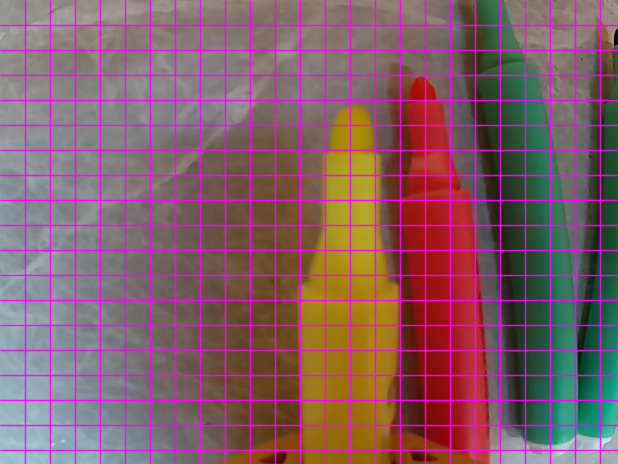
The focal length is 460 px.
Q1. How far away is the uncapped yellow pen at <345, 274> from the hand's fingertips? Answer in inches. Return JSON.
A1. {"value_in": 1.9}

